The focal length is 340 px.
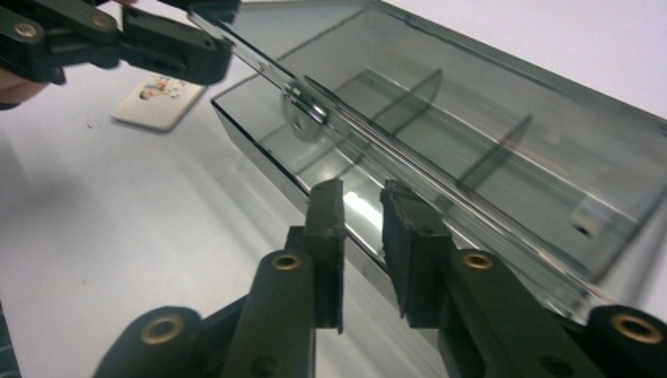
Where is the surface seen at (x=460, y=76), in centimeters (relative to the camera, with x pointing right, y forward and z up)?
(7.4, 19.9, 6.5)

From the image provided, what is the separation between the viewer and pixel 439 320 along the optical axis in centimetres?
7.3

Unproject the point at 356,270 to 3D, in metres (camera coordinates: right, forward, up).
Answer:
(0.011, 0.166, -0.040)

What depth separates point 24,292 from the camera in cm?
18.1

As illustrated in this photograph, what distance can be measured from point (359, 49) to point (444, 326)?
20.5 centimetres

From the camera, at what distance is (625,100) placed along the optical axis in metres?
0.209

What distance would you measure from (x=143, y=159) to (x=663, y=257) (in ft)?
0.950

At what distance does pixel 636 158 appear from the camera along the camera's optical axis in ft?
0.491

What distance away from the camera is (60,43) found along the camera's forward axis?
0.395 feet

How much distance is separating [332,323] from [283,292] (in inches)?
0.88

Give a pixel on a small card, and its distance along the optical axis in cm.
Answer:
(158,100), 25.6 cm

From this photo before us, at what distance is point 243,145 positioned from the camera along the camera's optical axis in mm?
186

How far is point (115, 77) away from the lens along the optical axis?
28.7cm

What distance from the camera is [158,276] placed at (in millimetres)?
178

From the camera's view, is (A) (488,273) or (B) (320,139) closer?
(A) (488,273)

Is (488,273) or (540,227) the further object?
(540,227)

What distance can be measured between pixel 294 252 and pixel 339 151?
0.145 meters

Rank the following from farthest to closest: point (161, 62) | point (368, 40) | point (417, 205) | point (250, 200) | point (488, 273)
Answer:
point (368, 40), point (250, 200), point (161, 62), point (417, 205), point (488, 273)

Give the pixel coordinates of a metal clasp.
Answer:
(302,111)
